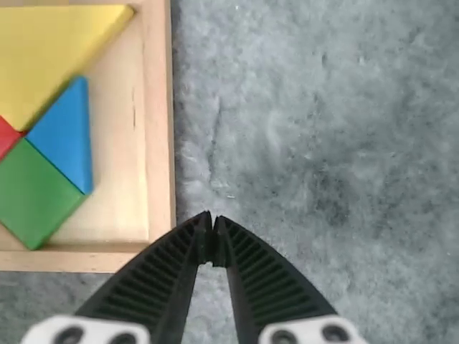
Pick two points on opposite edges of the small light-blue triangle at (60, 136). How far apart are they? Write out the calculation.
True size ≈ 2.7 cm
Opposite edges: (26, 138), (89, 135)
Size in pixels = √((89 - 26)² + (138 - 135)²) = 63 px
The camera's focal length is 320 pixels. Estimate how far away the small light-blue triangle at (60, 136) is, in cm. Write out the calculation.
Distance = focal length · true size / size in pixels = 320 · 2.7 / 63 = 13.7 cm
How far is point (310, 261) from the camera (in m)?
0.150
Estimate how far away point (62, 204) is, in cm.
14.5
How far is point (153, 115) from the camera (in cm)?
13.5
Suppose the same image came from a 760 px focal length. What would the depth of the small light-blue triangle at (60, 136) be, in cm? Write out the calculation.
Distance = focal length · true size / size in pixels = 760 · 2.7 / 63 = 32.6 cm
